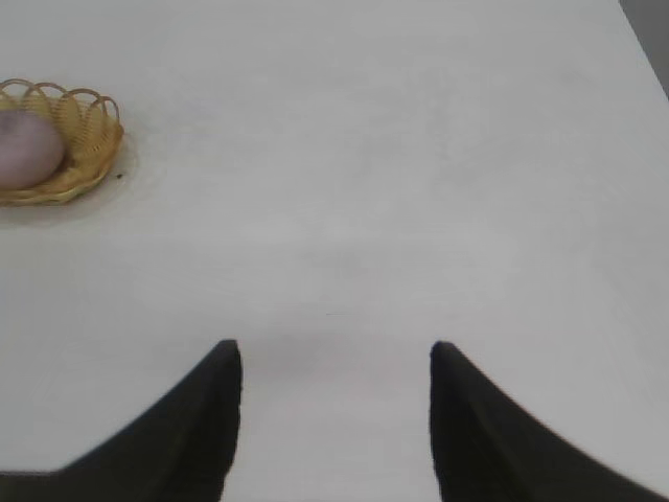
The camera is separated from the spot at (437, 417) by 11.3 centimetres.
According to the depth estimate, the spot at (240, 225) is 41.7 centimetres from the camera.
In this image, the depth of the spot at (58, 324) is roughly 37.1 centimetres.
